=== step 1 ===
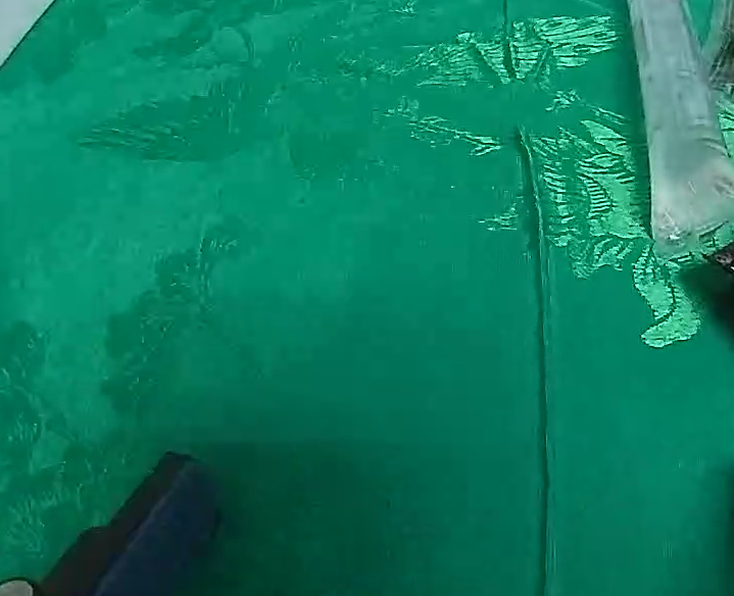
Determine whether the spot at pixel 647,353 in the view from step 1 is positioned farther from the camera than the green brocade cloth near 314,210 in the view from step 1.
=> no
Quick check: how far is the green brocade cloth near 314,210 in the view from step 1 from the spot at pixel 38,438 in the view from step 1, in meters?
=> They're about 0.087 m apart.
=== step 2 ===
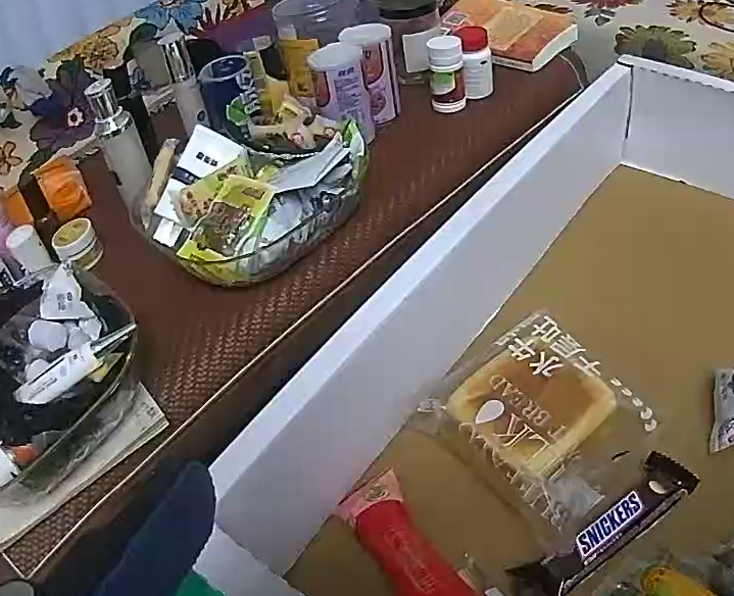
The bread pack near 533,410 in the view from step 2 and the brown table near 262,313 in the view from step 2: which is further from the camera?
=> The brown table, by depth.
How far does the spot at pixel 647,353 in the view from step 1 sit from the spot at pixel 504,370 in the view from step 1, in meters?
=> Looks like 0.030 m.
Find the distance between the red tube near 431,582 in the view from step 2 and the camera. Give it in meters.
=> About 0.270 m from the camera.
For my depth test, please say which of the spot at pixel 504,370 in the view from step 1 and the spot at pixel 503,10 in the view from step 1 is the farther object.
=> The spot at pixel 503,10 in the view from step 1.
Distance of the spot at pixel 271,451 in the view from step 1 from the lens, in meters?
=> The spot at pixel 271,451 in the view from step 1 sits about 0.121 m away.
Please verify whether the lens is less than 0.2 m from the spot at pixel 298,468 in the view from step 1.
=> yes
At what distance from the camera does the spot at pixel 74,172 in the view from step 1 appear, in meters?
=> The spot at pixel 74,172 in the view from step 1 sits about 0.180 m away.
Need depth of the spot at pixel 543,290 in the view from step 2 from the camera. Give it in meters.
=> It's about 0.431 m away.
